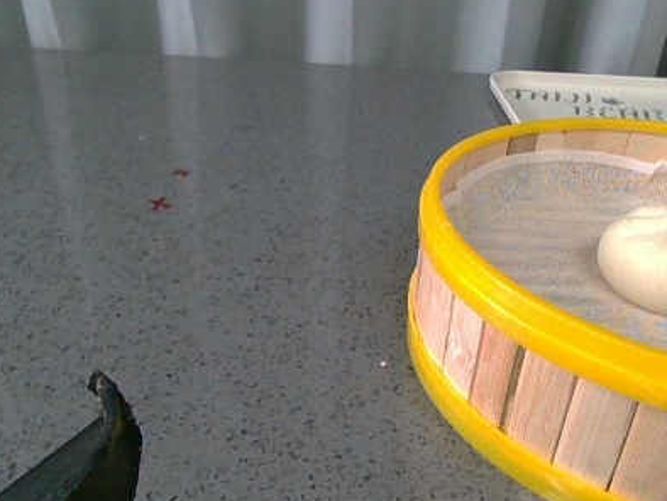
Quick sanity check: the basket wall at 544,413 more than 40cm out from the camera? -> no
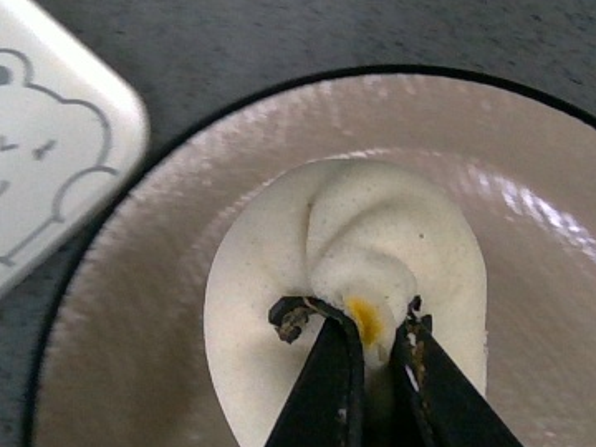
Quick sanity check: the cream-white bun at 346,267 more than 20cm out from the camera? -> no
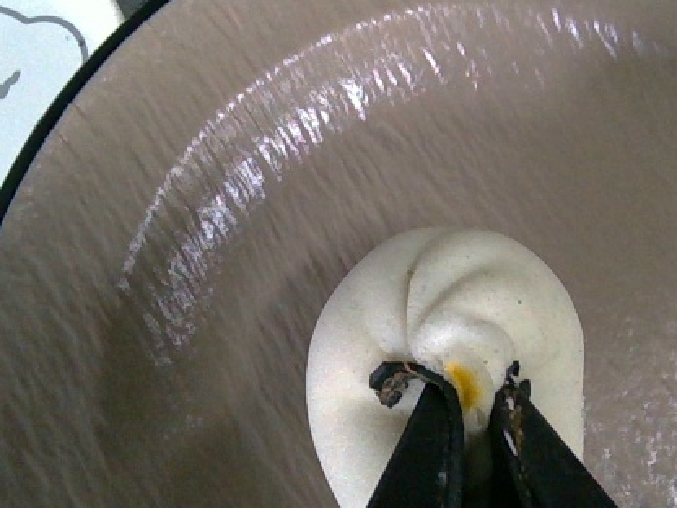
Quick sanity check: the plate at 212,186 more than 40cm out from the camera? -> no
